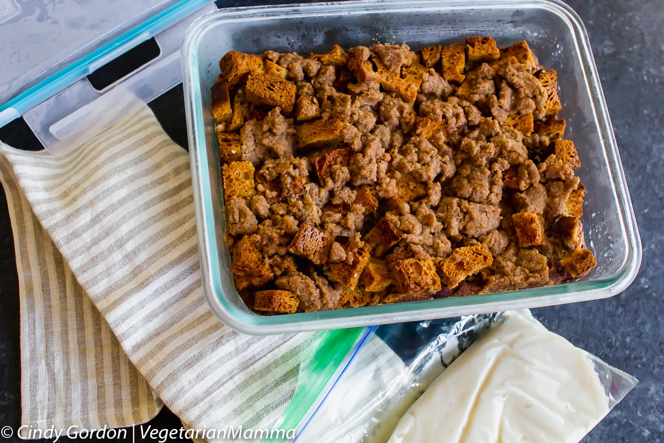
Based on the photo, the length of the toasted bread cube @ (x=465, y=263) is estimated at 1.1 inches.
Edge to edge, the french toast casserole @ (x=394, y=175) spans 7.4 inches.
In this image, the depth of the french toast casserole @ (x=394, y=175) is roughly 16.5 inches.
